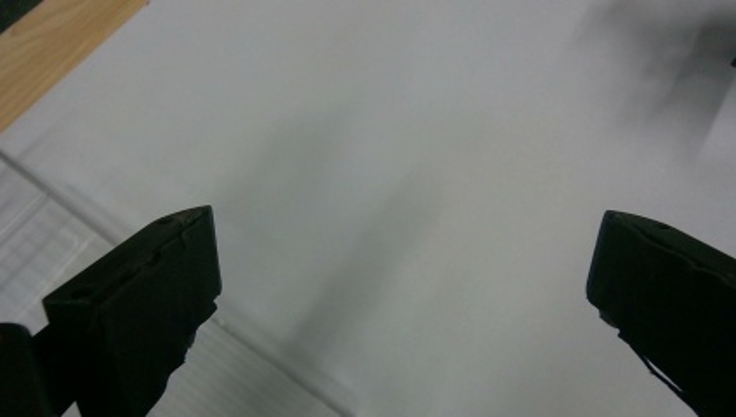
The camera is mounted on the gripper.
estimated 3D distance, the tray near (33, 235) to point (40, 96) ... 0.10 m
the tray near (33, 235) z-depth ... 0.24 m
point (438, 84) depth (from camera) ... 0.29 m
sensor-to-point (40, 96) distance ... 0.27 m
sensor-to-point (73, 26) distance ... 0.29 m
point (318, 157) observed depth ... 0.27 m
